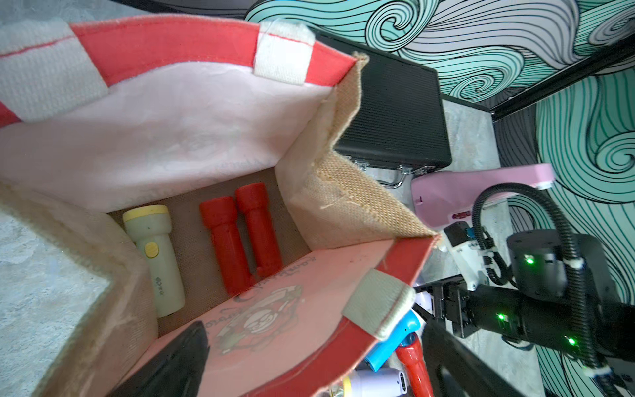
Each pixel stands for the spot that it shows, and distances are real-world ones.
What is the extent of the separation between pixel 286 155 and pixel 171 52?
0.579ft

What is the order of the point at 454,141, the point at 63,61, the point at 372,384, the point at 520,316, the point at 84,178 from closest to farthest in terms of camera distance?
the point at 63,61 < the point at 84,178 < the point at 520,316 < the point at 372,384 < the point at 454,141

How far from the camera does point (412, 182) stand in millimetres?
475

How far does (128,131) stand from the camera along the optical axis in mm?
163

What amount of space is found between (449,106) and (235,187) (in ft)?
1.903

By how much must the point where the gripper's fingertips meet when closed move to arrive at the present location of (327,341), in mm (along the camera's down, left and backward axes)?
(35, -9, -50)

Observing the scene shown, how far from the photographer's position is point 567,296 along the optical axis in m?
0.225

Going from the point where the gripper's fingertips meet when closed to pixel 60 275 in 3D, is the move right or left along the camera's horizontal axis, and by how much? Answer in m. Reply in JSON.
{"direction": "left", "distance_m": 0.102}

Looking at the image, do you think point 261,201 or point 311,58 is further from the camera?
point 261,201

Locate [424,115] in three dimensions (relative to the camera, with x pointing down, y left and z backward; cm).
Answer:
(-16.1, -22.1, -44.1)

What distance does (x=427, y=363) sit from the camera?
0.089 metres

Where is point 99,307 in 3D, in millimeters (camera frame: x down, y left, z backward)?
(42, 92, -96)

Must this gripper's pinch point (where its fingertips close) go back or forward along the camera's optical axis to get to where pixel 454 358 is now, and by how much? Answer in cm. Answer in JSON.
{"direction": "back", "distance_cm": 2.3}

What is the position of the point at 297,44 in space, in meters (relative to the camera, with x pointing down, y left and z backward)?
(-0.101, 0.011, -0.151)

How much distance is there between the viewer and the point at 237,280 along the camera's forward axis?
290mm

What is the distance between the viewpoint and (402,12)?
409 mm

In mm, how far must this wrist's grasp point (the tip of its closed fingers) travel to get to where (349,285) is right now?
90

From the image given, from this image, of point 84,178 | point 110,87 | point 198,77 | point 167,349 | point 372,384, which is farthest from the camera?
point 372,384

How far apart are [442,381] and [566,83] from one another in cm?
81.3

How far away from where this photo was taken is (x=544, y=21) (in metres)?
0.431

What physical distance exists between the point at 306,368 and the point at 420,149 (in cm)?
40.2

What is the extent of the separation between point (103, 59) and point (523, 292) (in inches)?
16.31

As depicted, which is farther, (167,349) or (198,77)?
(198,77)

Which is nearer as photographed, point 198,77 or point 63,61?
point 63,61

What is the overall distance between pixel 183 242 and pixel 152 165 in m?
0.110

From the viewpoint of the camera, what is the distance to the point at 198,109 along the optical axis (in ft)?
0.607

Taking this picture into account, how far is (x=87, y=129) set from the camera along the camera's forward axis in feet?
0.452
